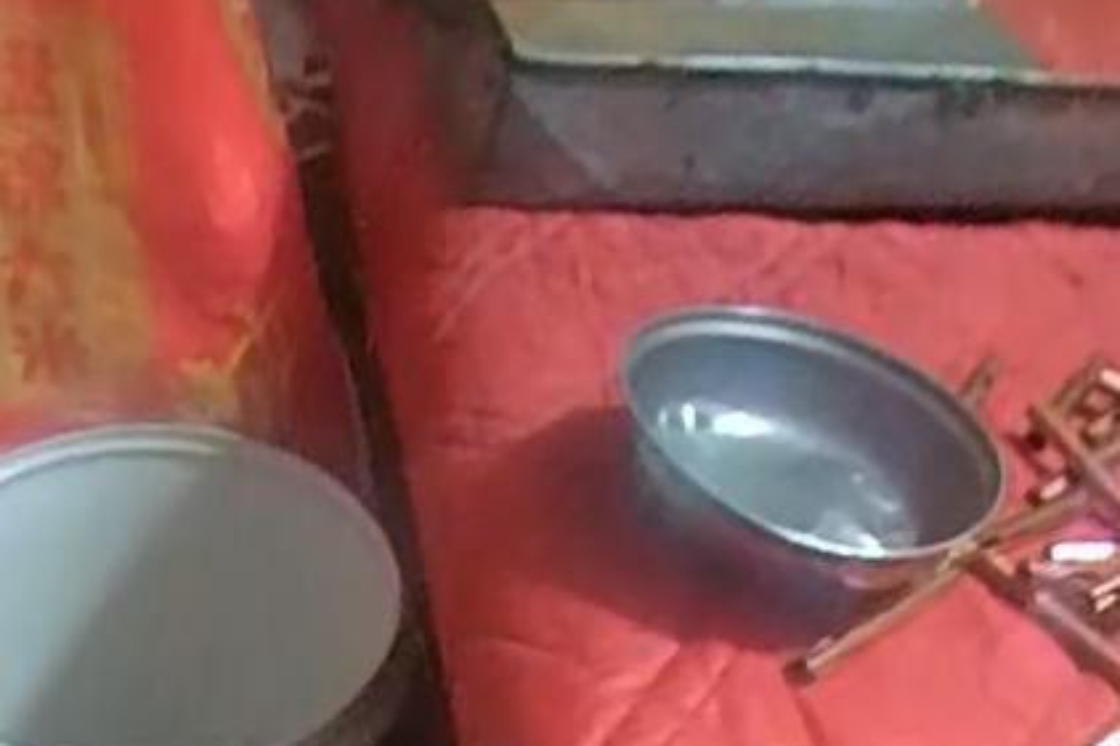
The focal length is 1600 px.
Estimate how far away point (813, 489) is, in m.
0.567
